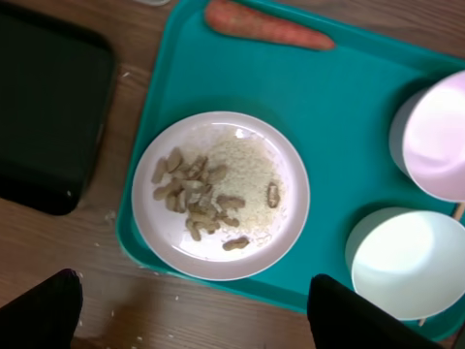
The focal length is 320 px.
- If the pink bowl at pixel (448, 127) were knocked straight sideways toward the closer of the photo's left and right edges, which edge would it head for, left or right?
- Right.
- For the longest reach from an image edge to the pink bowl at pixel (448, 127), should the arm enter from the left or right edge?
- Left.
